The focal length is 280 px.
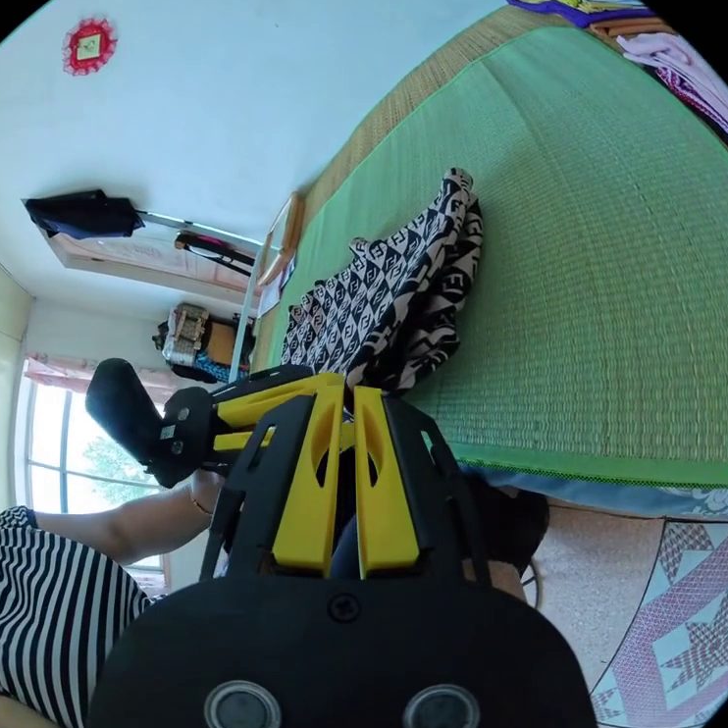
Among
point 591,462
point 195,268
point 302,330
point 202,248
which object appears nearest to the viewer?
point 591,462

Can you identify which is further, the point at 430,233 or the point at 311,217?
the point at 311,217

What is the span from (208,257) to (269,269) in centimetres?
82.4

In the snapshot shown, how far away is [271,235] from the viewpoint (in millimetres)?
1608

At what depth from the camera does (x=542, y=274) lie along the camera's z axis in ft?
0.923

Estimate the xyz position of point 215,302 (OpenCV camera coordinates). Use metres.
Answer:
(-1.698, -0.743, 2.875)

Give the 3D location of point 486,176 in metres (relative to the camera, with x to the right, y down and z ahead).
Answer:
(0.205, -0.317, 0.380)

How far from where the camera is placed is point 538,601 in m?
0.588

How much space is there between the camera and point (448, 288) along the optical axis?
0.345 m

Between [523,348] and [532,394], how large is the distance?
5.4 cm

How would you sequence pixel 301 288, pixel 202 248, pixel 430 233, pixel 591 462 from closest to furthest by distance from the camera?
1. pixel 591 462
2. pixel 430 233
3. pixel 301 288
4. pixel 202 248

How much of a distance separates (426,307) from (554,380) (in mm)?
182

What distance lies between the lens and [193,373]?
336.8 cm

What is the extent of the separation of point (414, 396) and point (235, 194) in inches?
64.99

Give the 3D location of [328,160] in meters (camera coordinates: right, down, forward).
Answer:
(-0.160, -1.010, 1.160)

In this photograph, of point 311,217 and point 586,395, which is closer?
point 586,395

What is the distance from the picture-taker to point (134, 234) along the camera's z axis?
1605 millimetres

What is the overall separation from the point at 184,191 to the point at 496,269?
1826 mm

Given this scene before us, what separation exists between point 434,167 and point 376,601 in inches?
26.83

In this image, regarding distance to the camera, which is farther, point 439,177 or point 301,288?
point 301,288

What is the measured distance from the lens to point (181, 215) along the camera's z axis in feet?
4.889

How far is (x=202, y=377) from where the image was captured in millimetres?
3443

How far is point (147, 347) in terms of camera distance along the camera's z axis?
3183 mm
